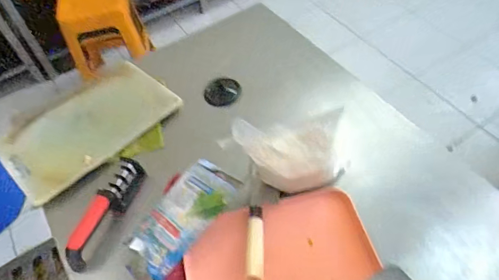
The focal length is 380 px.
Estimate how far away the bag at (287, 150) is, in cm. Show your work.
Opposite edges: (232, 136), (337, 136)
Real size: about 17.5 cm
Size in pixels = 337 - 232 = 105 px
Depth = focal length * real size / size in pixels = 380 * 17.5 / 105 = 63.3 cm
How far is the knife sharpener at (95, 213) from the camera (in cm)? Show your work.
Opposite edges: (138, 162), (68, 263)
Real size: about 21.1 cm
Size in pixels = sqrt((138 - 68)^2 + (263 - 162)^2) = 123 px
Depth = focal length * real size / size in pixels = 380 * 21.1 / 123 = 65.2 cm
